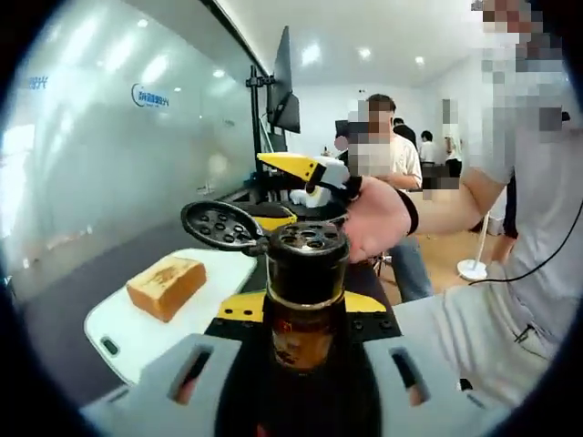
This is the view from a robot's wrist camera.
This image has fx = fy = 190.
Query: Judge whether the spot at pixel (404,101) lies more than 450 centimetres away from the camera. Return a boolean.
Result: false
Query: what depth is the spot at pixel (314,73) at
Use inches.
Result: 90.0 inches or so.
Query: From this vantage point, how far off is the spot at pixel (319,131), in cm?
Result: 288.2 centimetres, roughly.
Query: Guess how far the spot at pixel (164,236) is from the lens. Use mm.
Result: About 685 millimetres from the camera.
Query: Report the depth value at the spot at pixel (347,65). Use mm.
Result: I'd say 2058 millimetres.
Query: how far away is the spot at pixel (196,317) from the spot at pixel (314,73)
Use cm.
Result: About 304.2 centimetres apart.
